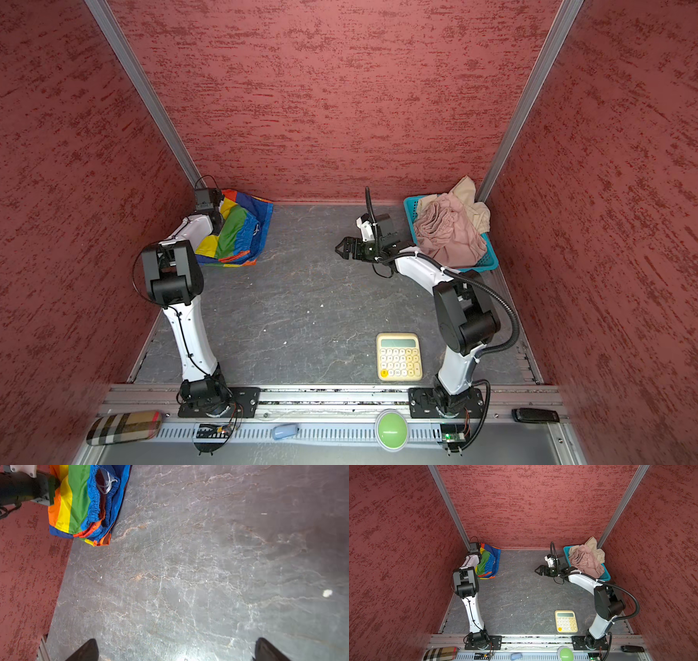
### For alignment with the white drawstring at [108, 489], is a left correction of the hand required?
yes

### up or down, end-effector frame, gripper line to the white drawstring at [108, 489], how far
up: 5.3 centimetres

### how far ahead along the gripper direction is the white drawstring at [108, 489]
35.0 centimetres

